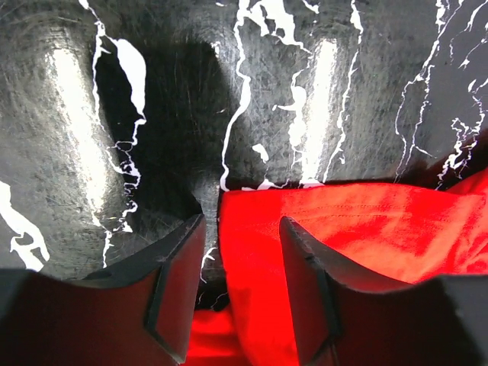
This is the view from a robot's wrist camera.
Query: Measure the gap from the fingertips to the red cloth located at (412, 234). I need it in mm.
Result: 110 mm
